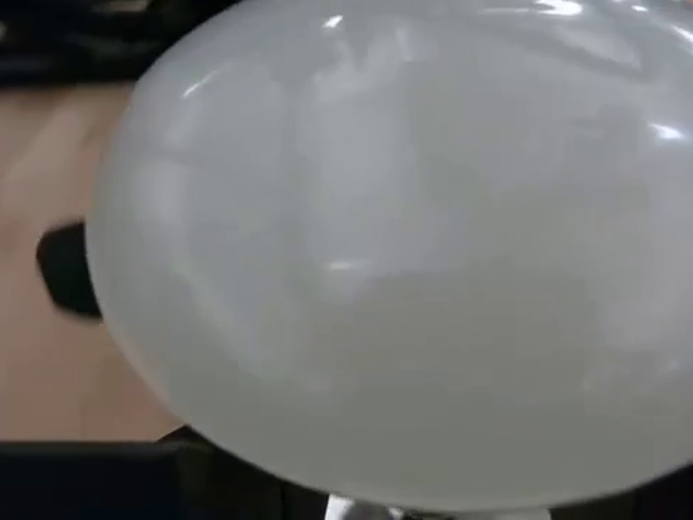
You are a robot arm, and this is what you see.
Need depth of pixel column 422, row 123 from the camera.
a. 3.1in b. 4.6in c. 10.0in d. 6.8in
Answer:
a
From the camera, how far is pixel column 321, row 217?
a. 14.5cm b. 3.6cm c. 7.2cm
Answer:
c
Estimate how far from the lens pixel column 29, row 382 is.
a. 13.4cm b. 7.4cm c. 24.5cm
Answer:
c
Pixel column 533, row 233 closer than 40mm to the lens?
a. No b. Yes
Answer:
a
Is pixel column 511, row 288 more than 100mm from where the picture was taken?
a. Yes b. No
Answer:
b
